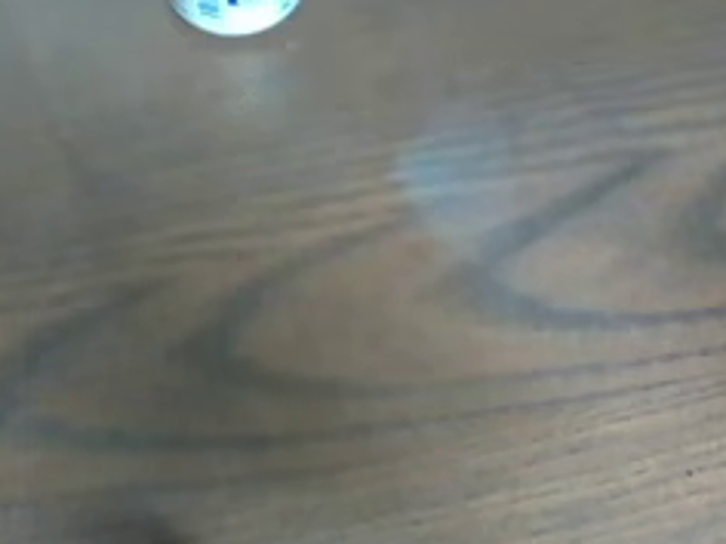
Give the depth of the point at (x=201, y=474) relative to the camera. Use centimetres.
I'd say 37 centimetres.

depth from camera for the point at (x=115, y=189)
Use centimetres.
About 42 centimetres from the camera.

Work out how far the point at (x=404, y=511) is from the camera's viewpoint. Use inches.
The point at (x=404, y=511) sits about 15 inches away.

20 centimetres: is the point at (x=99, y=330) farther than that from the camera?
Yes.

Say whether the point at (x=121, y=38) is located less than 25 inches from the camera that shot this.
Yes.

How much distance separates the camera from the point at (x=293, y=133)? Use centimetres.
I'd estimate 44 centimetres.

